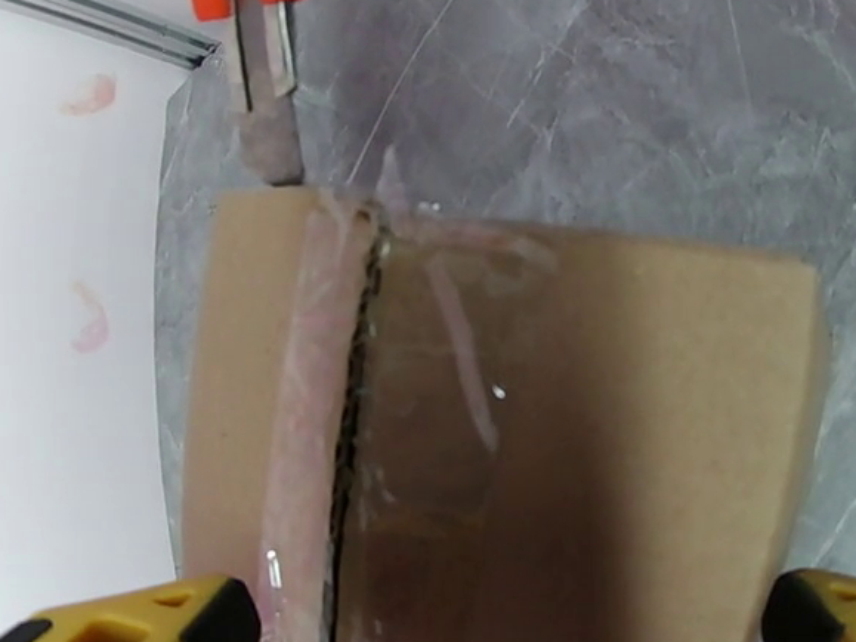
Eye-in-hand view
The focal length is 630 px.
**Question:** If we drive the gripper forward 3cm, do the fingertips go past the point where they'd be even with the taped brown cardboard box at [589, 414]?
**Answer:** Yep

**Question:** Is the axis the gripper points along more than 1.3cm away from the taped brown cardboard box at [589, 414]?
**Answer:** Yep

